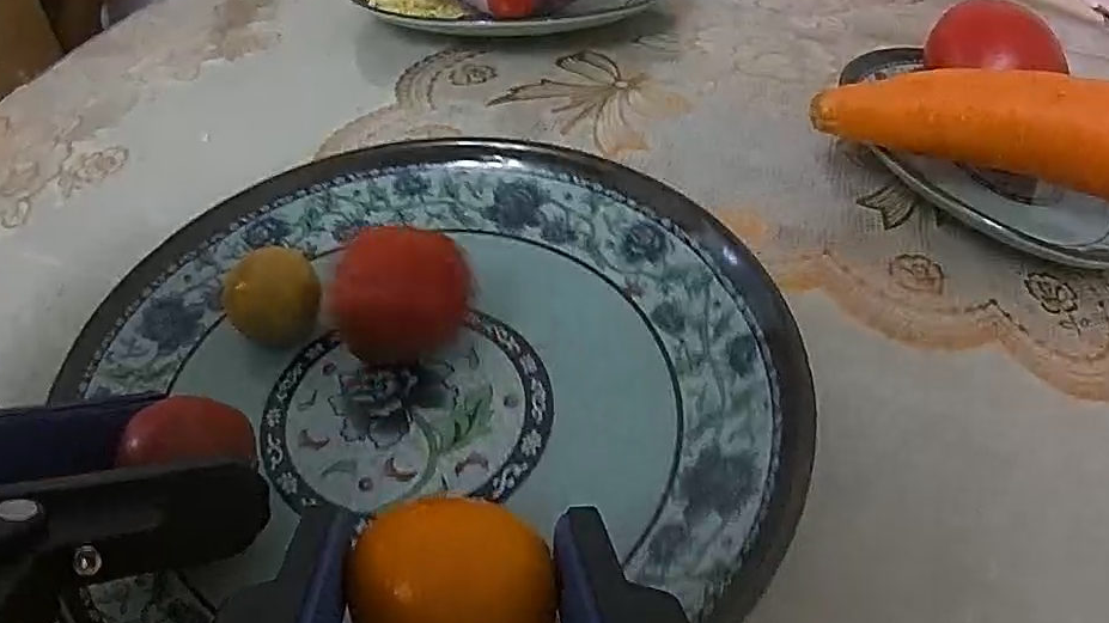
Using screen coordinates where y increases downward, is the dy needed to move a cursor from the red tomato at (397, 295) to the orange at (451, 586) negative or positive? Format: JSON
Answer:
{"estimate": "positive"}
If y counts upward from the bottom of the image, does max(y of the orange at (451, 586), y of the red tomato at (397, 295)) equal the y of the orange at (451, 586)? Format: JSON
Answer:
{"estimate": "no"}
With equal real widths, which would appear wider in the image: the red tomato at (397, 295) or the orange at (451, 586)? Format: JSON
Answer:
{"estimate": "the orange"}
